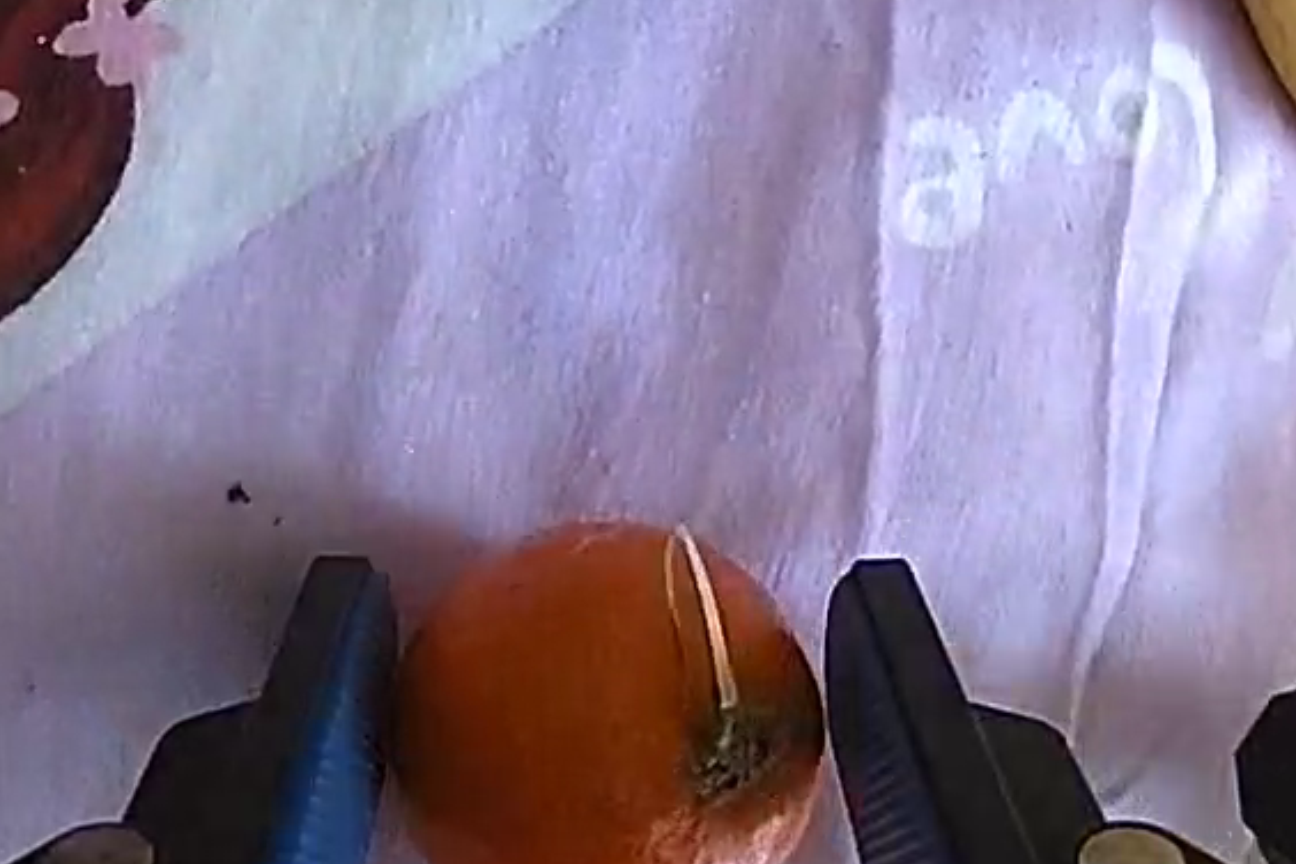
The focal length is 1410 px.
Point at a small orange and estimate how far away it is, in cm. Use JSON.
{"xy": [607, 741], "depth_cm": 10.4}
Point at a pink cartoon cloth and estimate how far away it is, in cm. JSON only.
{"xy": [607, 37], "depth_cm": 14.1}
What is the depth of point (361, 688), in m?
0.11
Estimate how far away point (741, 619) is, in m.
0.11
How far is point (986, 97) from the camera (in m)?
0.16
